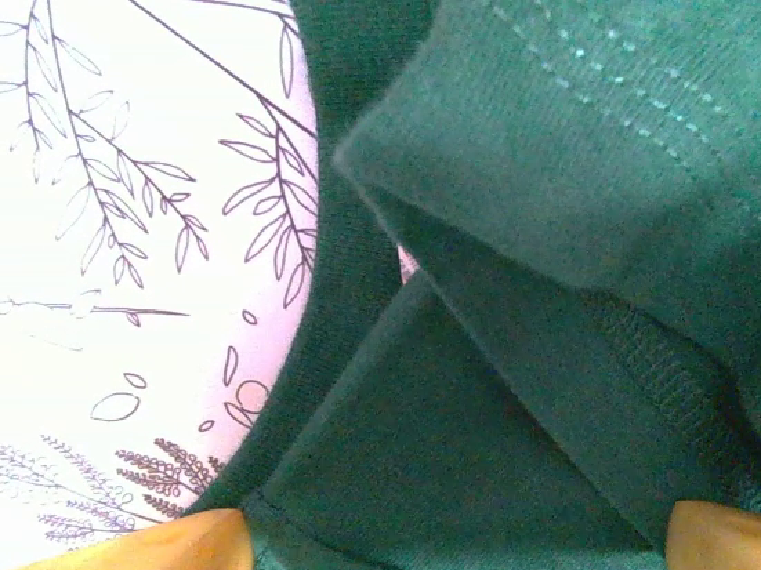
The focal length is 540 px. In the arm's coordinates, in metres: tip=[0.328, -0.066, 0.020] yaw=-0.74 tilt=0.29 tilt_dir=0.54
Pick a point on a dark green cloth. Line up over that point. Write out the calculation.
Dark green cloth: pixel (553, 276)
Going straight down, the gripper lands at: (455, 521)
Offset right in the image ≈ 0.015 m
Offset up in the image ≈ 0.045 m
Image right, in the arm's axes = (cos(yaw), sin(yaw)) = (cos(-0.74), sin(-0.74)) = (0.738, -0.674)
Image up, in the arm's axes = (-sin(yaw), cos(yaw)) = (0.674, 0.738)
Move = offset right * image right + offset up * image up = 0.015 * (0.738, -0.674) + 0.045 * (0.674, 0.738) = (0.041, 0.023) m
Goal = tip + move = (0.328, -0.066) + (0.041, 0.023) = (0.369, -0.043) m
Distance to move = sqrt(0.041^2 + 0.023^2) = 0.047 m
Lined up to begin with (within 0.02 m)? 0.047 >= 0.02, so no
